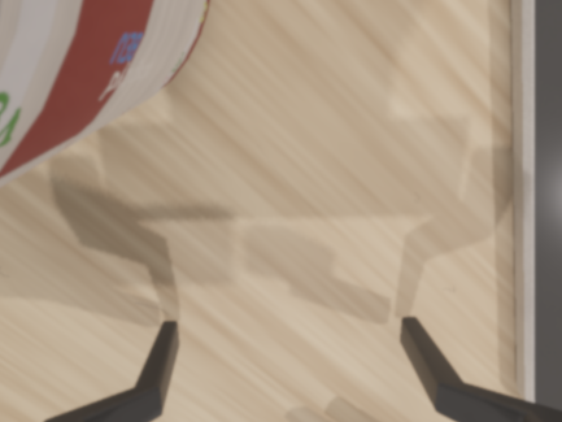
The depth at pixel (251,317) is 15.2 centimeters.
Looking through the camera, pixel (158,131) is about 12.9 centimeters away.
Measured point to point, pixel (512,370) and pixel (251,317) are 9.0 centimeters apart.
Pixel (495,292) sits 15.3 centimeters from the camera.
